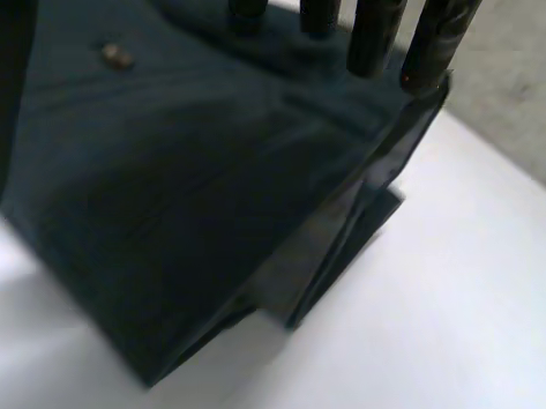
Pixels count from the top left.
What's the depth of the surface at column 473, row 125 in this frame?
around 628 millimeters
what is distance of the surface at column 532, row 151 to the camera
around 599 millimeters
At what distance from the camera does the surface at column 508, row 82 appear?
around 594 millimeters
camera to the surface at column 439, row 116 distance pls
around 595 millimeters
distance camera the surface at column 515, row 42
around 579 millimeters
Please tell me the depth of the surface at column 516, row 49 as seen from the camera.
around 581 millimeters
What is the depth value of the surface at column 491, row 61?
around 599 millimeters
